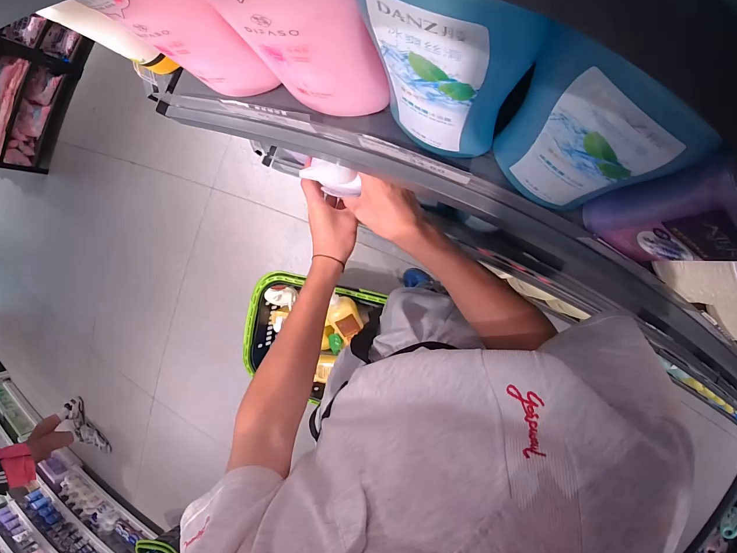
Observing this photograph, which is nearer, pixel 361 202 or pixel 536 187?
pixel 536 187

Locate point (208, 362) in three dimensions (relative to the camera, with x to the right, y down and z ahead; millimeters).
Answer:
(-742, 411, 1543)

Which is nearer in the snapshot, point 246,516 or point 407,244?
point 246,516

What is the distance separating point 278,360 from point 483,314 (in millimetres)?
237

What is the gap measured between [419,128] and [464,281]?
0.19 metres

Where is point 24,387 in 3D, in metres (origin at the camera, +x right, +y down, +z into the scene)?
(-2.768, 0.943, 1.819)

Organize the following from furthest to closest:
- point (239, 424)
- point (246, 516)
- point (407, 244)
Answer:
point (407, 244)
point (239, 424)
point (246, 516)

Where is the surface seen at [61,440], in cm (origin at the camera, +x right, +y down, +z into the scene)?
(-178.0, 101.8, 139.6)

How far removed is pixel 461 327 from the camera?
47.3 cm

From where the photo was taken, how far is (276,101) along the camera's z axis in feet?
1.10

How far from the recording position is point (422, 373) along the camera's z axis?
321 millimetres

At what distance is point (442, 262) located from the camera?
40.4 cm

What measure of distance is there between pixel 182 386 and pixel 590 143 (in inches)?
73.23

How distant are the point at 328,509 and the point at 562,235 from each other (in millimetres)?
302

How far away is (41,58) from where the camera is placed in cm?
132.7

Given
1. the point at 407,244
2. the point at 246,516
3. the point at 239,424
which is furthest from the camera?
the point at 407,244

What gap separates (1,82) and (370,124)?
8.136 ft

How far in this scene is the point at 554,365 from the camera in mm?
223

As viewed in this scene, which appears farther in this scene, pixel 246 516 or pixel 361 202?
pixel 361 202

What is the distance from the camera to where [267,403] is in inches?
14.50

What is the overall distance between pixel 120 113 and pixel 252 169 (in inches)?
39.97

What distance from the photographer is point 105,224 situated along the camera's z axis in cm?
165.9

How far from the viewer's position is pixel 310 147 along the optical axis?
0.34 m
